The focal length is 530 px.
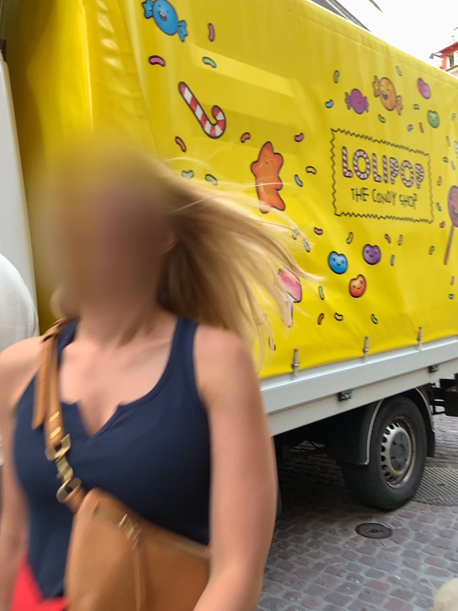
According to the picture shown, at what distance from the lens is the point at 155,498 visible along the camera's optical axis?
67cm

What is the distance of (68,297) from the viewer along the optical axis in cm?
136

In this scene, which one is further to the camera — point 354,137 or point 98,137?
point 354,137

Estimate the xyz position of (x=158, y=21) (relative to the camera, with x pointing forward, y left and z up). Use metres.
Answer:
(1.97, 0.26, 1.06)

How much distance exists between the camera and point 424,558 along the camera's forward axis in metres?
2.59

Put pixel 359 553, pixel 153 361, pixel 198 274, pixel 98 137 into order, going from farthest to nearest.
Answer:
pixel 359 553
pixel 98 137
pixel 198 274
pixel 153 361

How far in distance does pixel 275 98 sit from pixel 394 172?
1.02 m

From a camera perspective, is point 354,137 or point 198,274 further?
point 354,137

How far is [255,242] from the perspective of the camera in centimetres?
77

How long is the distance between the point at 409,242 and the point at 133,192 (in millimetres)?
2760

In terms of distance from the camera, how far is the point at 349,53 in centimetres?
281

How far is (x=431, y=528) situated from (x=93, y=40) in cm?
286

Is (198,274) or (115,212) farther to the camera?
(198,274)

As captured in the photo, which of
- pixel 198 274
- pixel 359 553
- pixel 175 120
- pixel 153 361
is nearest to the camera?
pixel 153 361

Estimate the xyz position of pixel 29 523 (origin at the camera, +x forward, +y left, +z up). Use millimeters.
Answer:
(929, 352, -383)

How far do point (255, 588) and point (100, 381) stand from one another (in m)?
0.32

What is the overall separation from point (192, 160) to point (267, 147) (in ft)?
1.53

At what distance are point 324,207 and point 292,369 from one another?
0.84 metres

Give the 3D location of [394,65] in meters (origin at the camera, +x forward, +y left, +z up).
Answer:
(3.12, -0.97, 1.41)

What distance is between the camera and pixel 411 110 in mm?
3273

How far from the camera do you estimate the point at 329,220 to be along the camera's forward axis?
2.68 metres

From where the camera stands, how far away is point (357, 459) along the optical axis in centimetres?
301

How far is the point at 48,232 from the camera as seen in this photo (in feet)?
6.47
